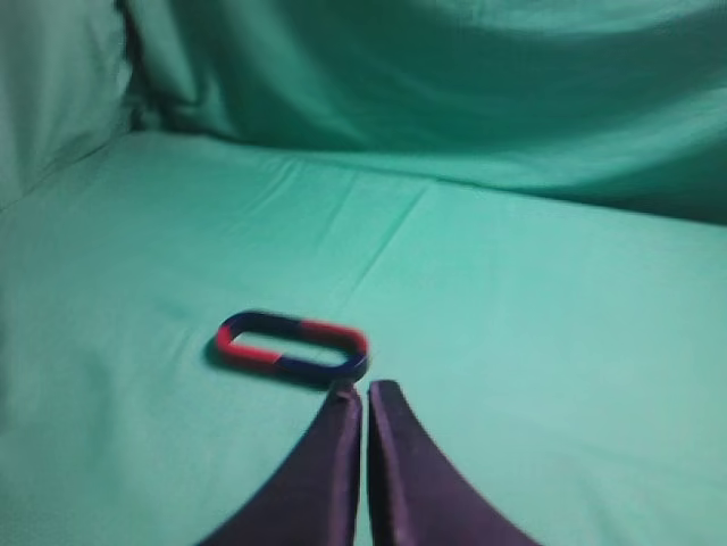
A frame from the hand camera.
Checking: how far is the spot at pixel <508, 394> from my camera right now? Reply in plain English.

Depth: 50.7 cm.

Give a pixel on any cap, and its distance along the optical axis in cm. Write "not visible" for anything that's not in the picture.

not visible

Tell me how far into the scene the spot at pixel <94, 451> sits, measured from the camera. Reply in plain English.

Roughly 49.8 cm.

Point to any magnet, then give the depth in cm. Write "not visible" for anything that's not in the picture.

<332, 362>, 55.7 cm

